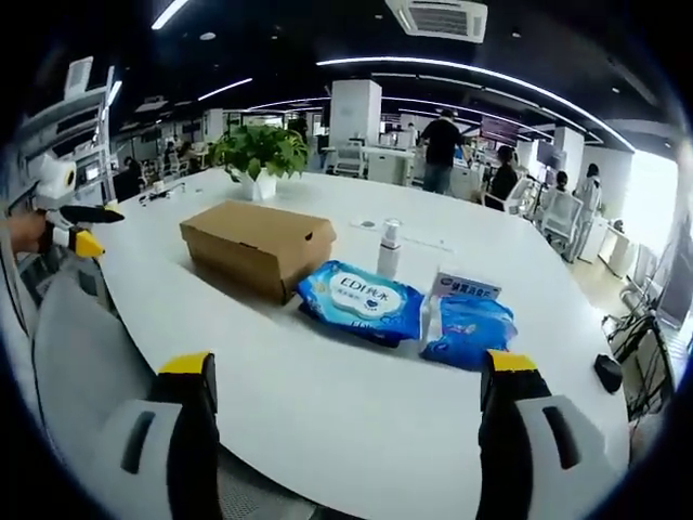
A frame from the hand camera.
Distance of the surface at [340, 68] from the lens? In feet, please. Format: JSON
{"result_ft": 12.8}

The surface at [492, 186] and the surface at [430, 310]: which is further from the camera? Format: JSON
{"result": "surface at [492, 186]"}

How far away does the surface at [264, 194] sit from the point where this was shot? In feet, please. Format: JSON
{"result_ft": 2.7}

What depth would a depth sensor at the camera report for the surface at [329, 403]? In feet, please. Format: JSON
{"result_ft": 0.7}

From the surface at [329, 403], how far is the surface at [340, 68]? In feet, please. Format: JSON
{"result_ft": 18.9}

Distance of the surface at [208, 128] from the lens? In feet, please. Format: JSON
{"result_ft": 16.1}

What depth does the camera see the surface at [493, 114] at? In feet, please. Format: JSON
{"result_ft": 14.4}

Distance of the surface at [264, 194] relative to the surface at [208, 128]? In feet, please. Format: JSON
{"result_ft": 21.2}

